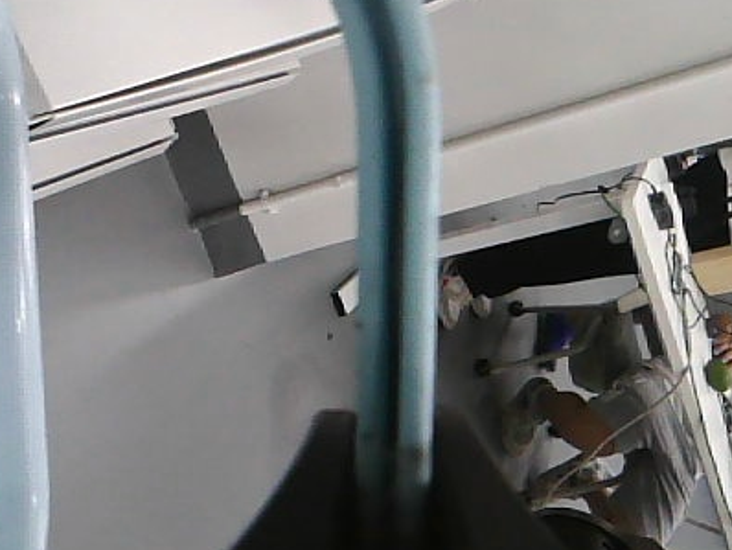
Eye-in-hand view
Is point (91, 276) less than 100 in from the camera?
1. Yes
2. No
1
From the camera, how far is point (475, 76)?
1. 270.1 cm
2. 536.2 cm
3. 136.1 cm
3
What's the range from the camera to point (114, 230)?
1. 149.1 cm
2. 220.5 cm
1
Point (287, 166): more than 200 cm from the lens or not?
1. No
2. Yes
1
